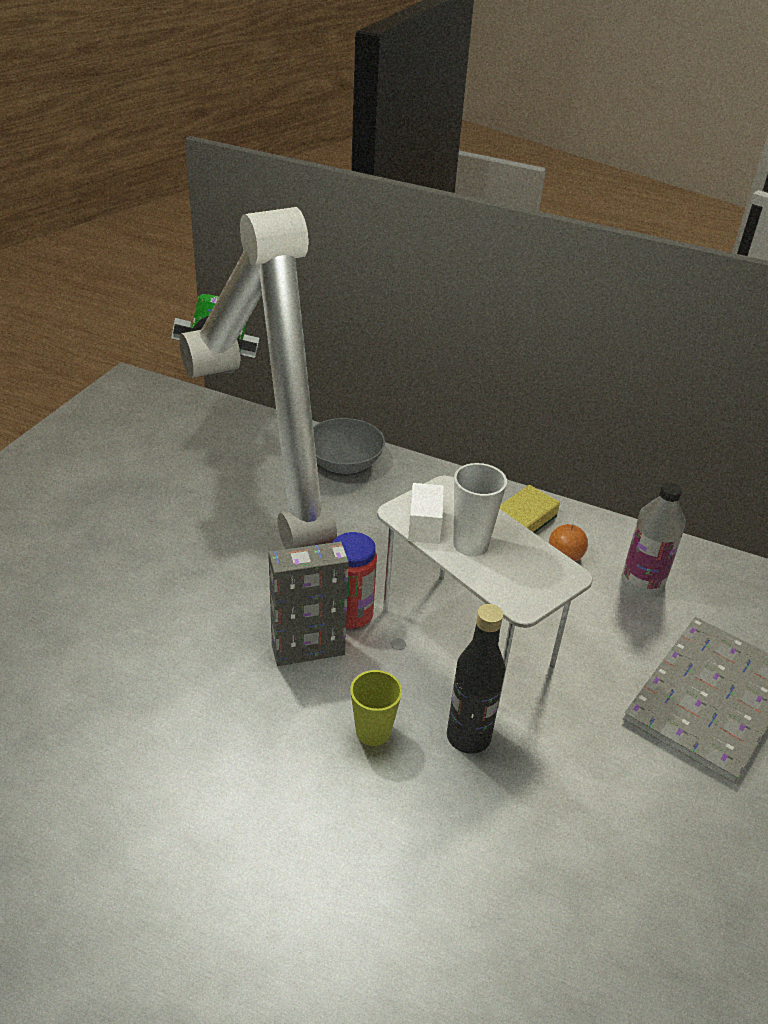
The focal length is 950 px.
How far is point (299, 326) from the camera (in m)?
1.235
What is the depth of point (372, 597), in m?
1.372
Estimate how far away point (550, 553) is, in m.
1.264
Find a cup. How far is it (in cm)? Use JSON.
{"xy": [476, 507], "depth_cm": 118.8}
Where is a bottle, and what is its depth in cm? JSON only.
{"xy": [477, 685], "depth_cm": 114.8}
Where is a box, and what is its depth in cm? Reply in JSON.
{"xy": [308, 602], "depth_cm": 126.5}
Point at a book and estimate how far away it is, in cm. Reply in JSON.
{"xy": [707, 699], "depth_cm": 130.7}
